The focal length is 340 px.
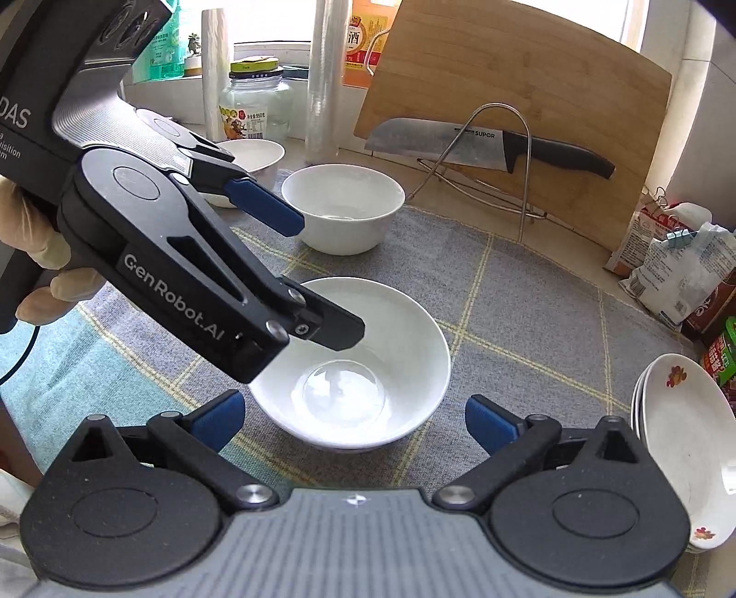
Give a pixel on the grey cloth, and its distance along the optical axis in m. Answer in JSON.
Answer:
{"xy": [529, 322], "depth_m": 0.283}

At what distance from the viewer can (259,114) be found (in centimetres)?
41.8

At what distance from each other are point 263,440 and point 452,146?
355 mm

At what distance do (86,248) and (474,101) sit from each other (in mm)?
402

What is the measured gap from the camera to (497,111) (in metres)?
0.313

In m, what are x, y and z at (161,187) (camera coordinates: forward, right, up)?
(0.091, -0.062, 0.041)

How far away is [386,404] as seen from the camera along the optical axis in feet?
0.583

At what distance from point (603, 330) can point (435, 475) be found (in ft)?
0.800

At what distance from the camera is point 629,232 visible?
324 millimetres

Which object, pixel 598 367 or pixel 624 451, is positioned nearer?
pixel 624 451

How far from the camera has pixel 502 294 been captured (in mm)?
304

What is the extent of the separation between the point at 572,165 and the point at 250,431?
38.5 centimetres

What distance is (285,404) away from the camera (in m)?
0.165

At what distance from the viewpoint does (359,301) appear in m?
0.194

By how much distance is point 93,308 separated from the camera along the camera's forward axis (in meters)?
0.232

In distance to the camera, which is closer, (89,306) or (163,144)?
(163,144)

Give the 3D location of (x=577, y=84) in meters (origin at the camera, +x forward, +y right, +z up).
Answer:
(0.259, 0.251, 0.261)

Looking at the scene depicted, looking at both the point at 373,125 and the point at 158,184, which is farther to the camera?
the point at 373,125
